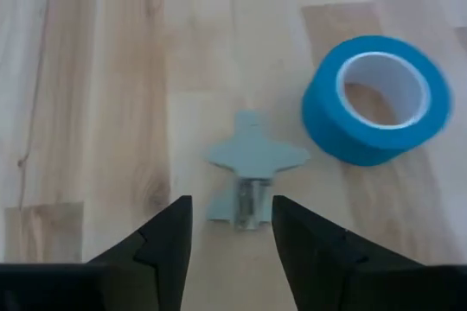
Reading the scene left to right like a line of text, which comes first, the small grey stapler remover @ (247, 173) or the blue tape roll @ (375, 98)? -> the small grey stapler remover
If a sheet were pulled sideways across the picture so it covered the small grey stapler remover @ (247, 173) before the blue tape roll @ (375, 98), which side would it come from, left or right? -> left
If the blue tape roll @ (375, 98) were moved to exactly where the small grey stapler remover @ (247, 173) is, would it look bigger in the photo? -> yes
